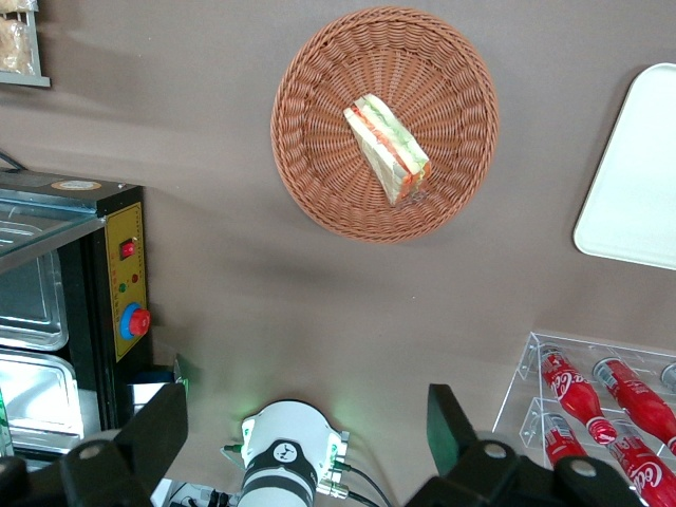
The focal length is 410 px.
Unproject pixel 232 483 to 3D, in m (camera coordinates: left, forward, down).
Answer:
(0.225, 0.848, 0.467)

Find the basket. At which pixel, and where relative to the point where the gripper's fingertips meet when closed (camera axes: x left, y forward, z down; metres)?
(317, 190), offset (0.021, 0.420, -0.150)

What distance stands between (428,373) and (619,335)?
31.8 centimetres

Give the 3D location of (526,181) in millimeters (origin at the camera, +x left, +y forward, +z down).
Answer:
(-269, 592, -113)

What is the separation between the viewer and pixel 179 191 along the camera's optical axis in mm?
630

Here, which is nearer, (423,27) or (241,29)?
(423,27)

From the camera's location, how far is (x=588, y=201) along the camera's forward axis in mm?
592

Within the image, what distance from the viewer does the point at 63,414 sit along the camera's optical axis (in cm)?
66.3

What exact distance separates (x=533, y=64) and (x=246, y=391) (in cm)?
69.8

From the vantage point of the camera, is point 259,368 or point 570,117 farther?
point 259,368

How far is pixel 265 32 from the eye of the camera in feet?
1.785

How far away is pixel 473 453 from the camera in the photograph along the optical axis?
104 millimetres

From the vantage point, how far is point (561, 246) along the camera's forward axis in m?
0.622

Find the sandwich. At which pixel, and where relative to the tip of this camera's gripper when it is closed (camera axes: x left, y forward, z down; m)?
(387,148), offset (-0.067, 0.322, -0.184)

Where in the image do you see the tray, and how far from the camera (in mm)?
[634, 190], 583 mm

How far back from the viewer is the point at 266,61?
557 mm

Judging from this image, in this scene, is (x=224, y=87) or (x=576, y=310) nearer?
(x=224, y=87)

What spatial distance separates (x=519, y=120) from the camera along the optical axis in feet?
1.847

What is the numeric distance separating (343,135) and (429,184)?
0.140 metres

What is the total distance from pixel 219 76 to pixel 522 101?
16.46 inches
